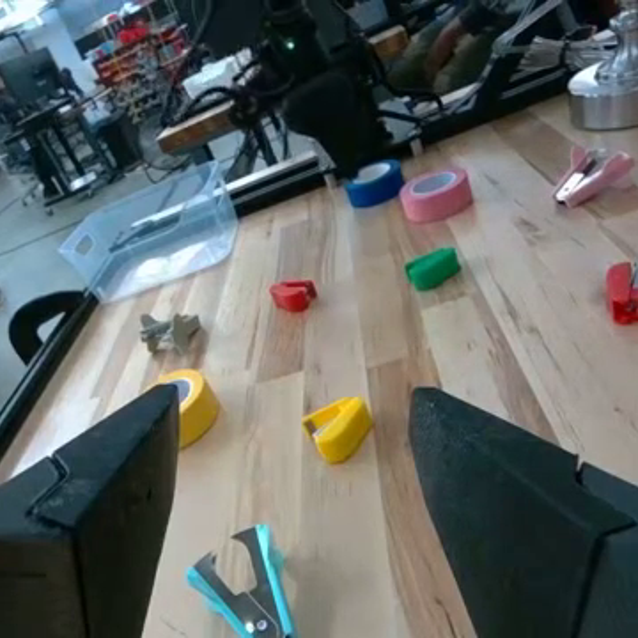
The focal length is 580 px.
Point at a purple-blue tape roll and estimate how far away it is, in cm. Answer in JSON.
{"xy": [376, 185], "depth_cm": 59.5}
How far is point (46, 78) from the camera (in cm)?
491.3
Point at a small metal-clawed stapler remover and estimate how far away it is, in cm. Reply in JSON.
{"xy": [254, 610], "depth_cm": 25.3}
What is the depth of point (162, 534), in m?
0.093
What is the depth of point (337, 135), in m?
0.526
